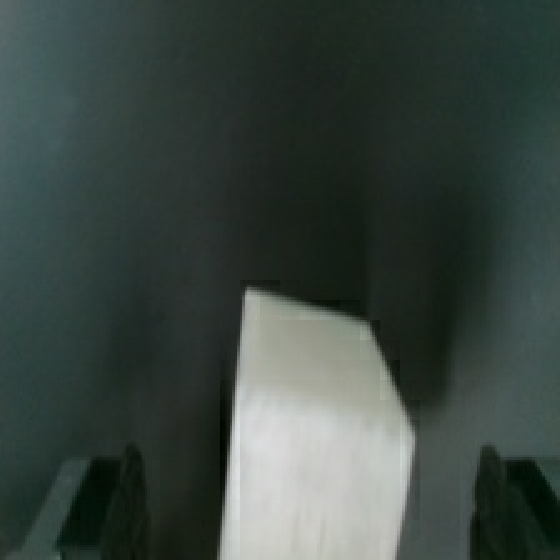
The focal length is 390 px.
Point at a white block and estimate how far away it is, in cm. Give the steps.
Pixel: (313, 426)
Edge pixels: (233, 423), (413, 440)
Size in the image = √((413 - 233)² + (440 - 423)²) = 181 px
Actual size ≈ 3.0 cm
Depth = focal length × actual size / size in the image = 390 × 3.0 / 181 = 6.5 cm
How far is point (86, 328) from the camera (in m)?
0.090
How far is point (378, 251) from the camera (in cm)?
9.3
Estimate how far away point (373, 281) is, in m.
0.093
